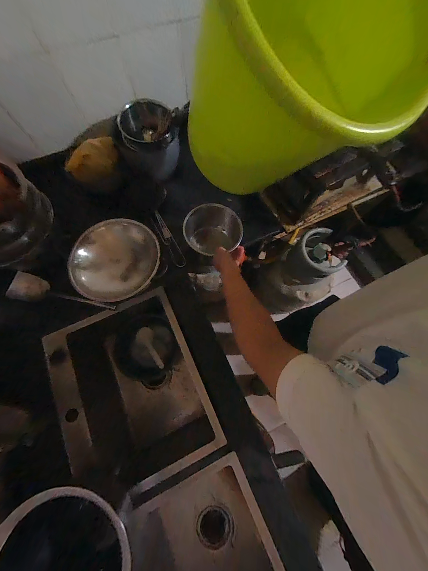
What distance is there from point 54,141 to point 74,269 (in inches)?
24.14

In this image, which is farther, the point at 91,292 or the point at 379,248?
the point at 379,248

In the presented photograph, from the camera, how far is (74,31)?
58.3 centimetres

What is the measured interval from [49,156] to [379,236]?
1.849 metres

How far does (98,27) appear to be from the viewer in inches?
23.05

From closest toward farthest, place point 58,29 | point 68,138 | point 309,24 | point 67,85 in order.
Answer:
point 309,24 → point 58,29 → point 67,85 → point 68,138

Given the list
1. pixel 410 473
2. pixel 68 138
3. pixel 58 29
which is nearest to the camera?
pixel 410 473

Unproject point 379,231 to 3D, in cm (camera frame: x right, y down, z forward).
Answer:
(109.5, -35.4, 131.0)

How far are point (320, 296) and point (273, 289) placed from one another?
19.8 centimetres

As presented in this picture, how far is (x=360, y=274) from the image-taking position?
143.5cm

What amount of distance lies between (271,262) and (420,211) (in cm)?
108.5

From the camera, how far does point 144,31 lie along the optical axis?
597 mm

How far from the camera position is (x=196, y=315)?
67.0 cm

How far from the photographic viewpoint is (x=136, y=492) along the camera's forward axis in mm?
492

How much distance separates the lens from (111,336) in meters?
0.735

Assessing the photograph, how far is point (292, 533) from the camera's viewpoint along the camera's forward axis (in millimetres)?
496

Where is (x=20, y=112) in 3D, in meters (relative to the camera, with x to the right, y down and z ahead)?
(-0.648, -0.581, 0.666)

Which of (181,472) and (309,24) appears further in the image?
(181,472)

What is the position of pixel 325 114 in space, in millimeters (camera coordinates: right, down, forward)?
(118, -181, 210)

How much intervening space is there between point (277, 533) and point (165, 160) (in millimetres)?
1122

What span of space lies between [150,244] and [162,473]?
0.624 m

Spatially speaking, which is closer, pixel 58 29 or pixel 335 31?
pixel 335 31

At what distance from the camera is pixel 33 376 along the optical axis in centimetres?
60.5
